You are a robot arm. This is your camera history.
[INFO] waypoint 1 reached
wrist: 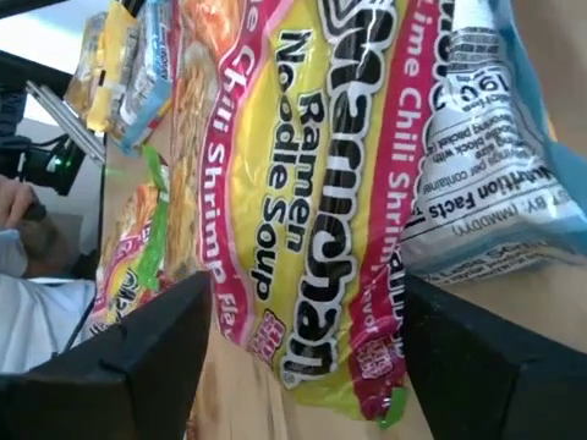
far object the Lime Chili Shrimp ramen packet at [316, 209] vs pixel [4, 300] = pixel [4, 300]
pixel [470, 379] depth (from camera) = 0.071 m
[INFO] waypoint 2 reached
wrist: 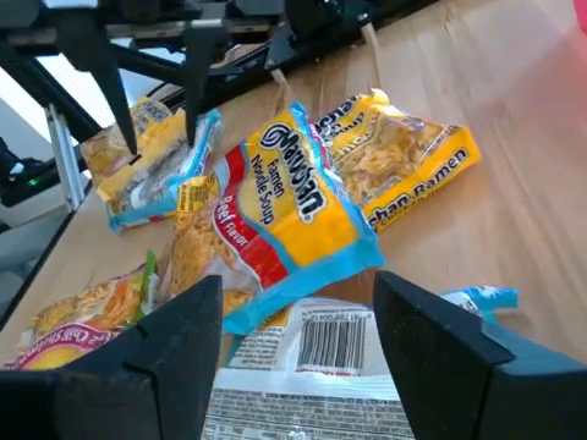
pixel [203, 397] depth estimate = 0.086 m
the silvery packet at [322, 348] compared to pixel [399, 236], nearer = the silvery packet at [322, 348]
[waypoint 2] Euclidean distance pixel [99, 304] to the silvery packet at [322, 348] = 0.191 m
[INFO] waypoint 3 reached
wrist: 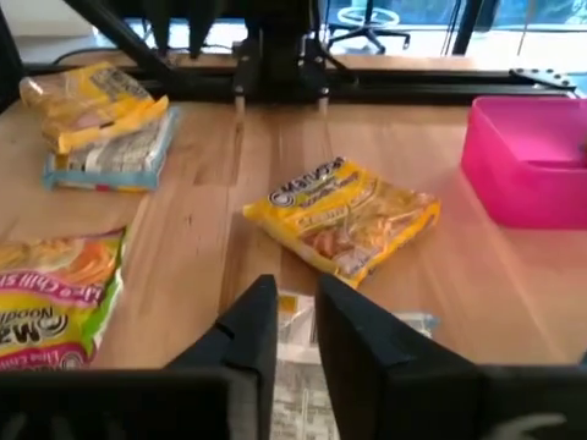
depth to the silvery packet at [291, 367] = 0.220 m
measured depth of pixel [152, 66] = 0.487 m
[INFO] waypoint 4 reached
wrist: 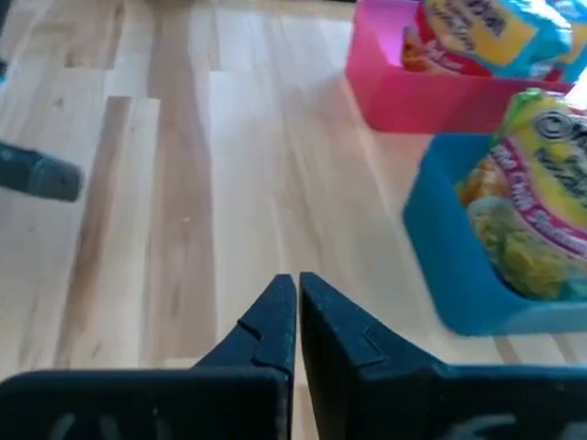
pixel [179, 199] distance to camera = 0.282 m
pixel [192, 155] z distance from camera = 0.310 m
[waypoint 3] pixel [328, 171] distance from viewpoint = 0.364 m
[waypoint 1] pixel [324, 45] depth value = 0.082 m
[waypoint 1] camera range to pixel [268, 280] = 0.090 m
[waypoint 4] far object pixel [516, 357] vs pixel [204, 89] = pixel [204, 89]
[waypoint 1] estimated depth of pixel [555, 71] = 0.110 m
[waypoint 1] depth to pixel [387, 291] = 0.087 m
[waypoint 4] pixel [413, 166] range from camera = 0.355 m
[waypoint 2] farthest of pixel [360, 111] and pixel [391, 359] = pixel [360, 111]
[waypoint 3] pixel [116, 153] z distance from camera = 0.370 m
